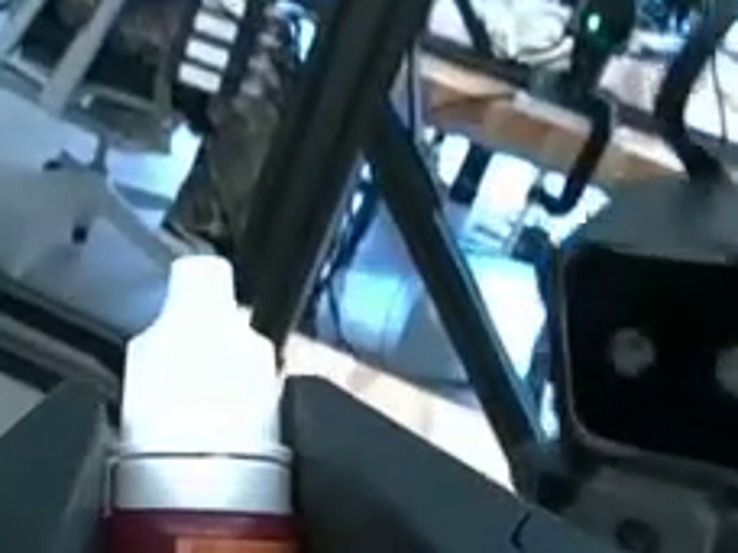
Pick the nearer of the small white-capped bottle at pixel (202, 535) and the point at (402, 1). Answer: the small white-capped bottle at pixel (202, 535)
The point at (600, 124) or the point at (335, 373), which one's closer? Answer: the point at (335, 373)
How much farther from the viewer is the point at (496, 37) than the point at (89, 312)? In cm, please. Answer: 97.4 centimeters
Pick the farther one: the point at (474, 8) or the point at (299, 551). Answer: the point at (474, 8)
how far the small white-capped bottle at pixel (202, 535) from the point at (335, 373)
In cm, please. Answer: 62.6 centimeters
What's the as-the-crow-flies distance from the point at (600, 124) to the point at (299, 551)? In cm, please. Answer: 142.0 centimeters
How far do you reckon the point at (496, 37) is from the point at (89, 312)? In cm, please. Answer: 110.1 centimeters
